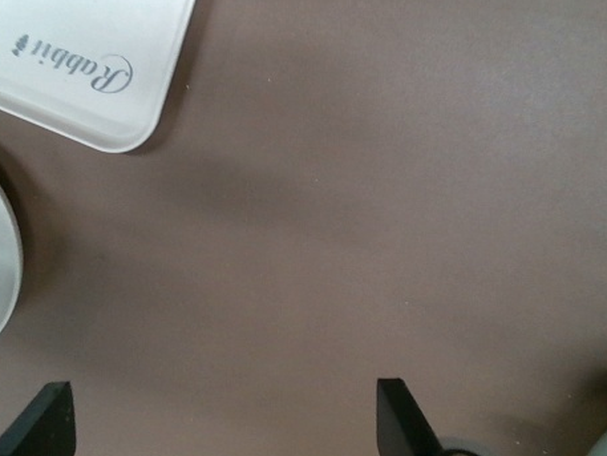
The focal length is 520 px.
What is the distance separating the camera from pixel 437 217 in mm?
337

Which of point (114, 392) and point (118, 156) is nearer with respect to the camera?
point (118, 156)

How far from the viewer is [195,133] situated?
0.338 metres

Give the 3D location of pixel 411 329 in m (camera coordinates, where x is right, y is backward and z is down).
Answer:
(0.072, -0.361, 0.068)

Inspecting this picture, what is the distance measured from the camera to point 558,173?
322mm

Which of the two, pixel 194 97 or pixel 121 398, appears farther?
pixel 121 398

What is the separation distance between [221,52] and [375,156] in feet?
0.389

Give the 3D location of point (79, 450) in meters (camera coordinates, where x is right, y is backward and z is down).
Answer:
(-0.190, -0.427, 0.188)

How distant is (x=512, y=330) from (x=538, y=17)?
19.5 cm

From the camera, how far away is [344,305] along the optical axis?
0.362 metres

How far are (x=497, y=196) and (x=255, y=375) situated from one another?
21.0cm

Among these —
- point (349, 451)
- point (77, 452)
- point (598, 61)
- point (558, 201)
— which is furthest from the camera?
point (77, 452)

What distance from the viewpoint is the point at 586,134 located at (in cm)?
31.4

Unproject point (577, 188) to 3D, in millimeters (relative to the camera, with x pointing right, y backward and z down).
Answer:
(165, -324, -25)

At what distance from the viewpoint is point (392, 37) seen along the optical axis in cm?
30.9

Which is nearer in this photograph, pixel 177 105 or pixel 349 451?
pixel 177 105

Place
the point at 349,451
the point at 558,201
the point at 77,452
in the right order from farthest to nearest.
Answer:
the point at 77,452, the point at 349,451, the point at 558,201

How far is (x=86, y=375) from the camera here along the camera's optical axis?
40.4cm

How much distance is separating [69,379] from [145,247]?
138 millimetres

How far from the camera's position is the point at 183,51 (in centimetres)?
32.3

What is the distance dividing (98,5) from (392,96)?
19.8 cm

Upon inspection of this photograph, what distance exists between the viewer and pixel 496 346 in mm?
359

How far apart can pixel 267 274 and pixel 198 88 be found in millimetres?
135
